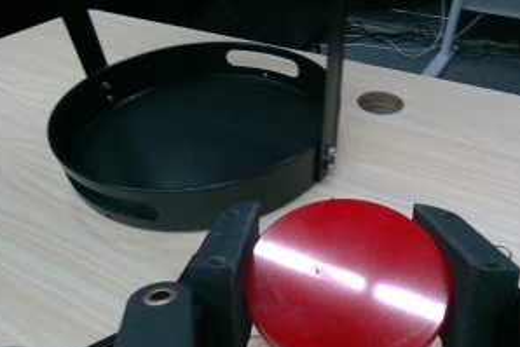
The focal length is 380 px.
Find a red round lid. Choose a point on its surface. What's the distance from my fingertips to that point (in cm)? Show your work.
Where the fingertips would meet: pixel (331, 229), depth ≈ 11.2 cm
Red round lid: pixel (349, 281), depth ≈ 7.8 cm
Ahead = object depth - fingertip depth = 7.8 - 11.2 = -3.4 cm
Right of the fingertips ≈ 0.1 cm
Down from the fingertips ≈ 0.9 cm
Distance = √(ahead² + right² + down²) = √((-3.4)² + 0.1² + 0.9²) = 3.5 cm
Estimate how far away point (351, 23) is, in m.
2.19
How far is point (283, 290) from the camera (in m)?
0.08
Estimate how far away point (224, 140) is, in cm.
35.8
